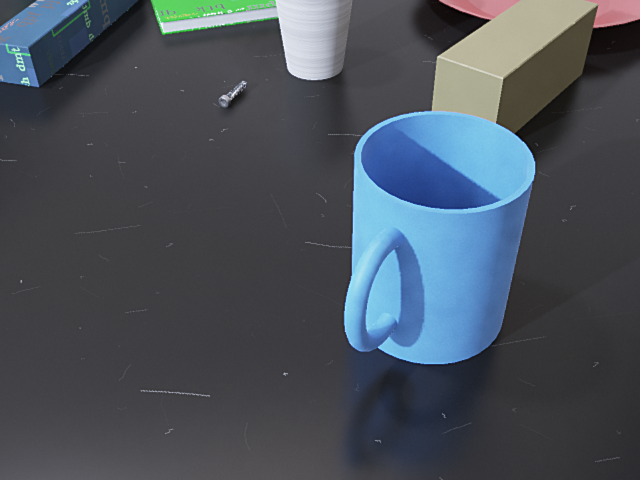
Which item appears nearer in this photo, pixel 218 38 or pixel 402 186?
pixel 402 186

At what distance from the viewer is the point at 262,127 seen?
1.872 feet

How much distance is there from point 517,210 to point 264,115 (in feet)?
0.944

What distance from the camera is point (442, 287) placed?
357 millimetres

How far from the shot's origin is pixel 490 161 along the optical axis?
39.3 cm

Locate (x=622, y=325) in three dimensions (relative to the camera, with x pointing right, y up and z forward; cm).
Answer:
(16.7, -4.7, 41.3)

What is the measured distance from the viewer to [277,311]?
424 mm

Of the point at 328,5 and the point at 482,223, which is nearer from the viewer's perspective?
the point at 482,223

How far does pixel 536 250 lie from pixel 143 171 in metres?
0.272

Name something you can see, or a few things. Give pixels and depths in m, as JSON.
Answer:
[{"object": "bolt", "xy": [232, 94], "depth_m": 0.596}]

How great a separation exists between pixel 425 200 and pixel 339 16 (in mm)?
229

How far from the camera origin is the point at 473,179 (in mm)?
408

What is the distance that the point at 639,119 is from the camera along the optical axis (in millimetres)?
574

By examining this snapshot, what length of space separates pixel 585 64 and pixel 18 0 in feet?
1.809

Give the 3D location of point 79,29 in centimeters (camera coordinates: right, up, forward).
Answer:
(-21.2, 18.6, 66.1)

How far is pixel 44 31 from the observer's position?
2.029 ft

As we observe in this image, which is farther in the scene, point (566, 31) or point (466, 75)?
point (566, 31)

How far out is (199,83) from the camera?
0.623 m
